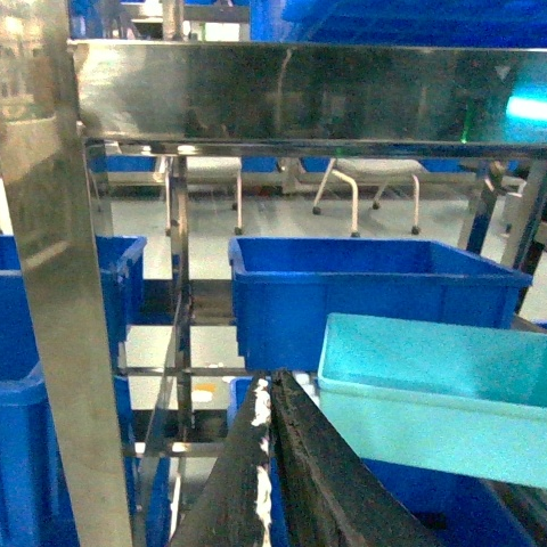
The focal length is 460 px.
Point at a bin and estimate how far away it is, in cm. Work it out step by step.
Pixel: (279, 339)
Opposite edges: (234, 303), (514, 307)
Size in pixels = sqrt((514 - 234)^2 + (307 - 303)^2) = 280 px
Physical size ≈ 46.7 cm
Distance = focal length * physical size / size in pixels = 460 * 46.7 / 280 = 76.7 cm
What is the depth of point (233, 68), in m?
0.18
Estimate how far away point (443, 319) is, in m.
0.77
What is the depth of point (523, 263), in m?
1.02
